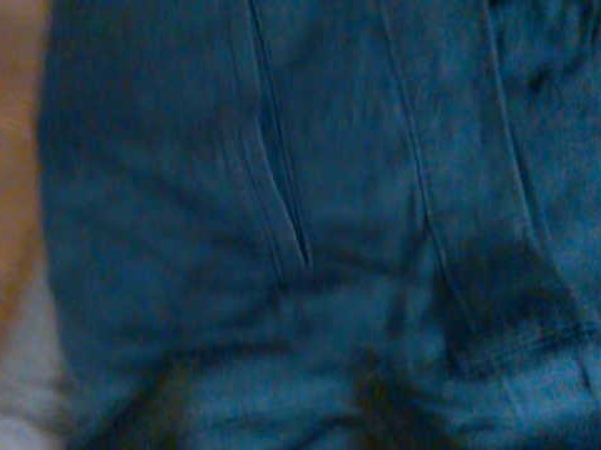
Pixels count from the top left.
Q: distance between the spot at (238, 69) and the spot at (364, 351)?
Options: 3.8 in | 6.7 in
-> 6.7 in
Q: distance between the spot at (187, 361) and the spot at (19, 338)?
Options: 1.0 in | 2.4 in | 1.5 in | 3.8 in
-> 3.8 in
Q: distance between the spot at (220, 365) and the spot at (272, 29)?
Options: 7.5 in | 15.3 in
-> 7.5 in
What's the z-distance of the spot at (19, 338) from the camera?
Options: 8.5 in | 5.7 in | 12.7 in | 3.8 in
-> 8.5 in
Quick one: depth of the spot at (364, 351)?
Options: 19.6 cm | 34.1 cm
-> 19.6 cm
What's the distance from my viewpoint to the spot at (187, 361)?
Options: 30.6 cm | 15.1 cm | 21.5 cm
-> 21.5 cm
